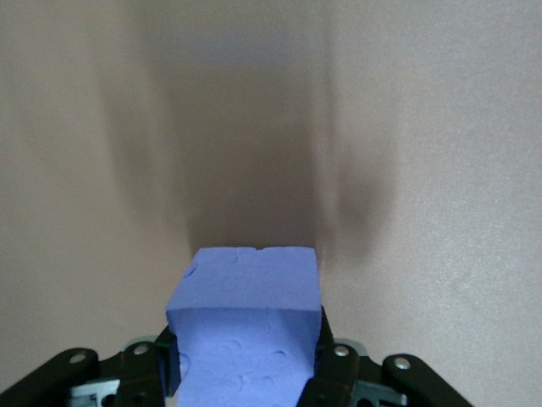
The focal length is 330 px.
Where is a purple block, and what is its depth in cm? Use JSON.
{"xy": [243, 311], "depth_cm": 12.0}
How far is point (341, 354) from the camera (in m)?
0.113
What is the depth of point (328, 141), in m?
0.150
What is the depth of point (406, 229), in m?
0.152
